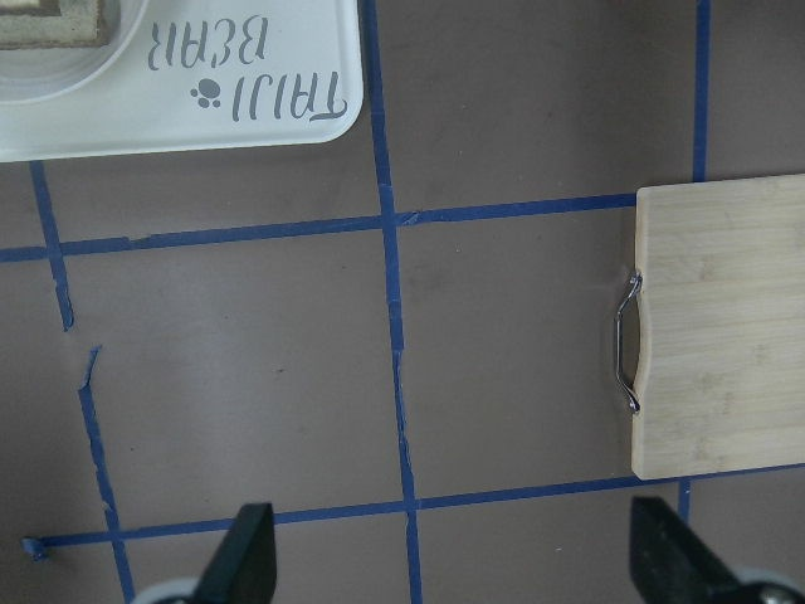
> Under 30 inches from my fingertips to the bread near (x=79, y=25)? Answer yes or no.
yes
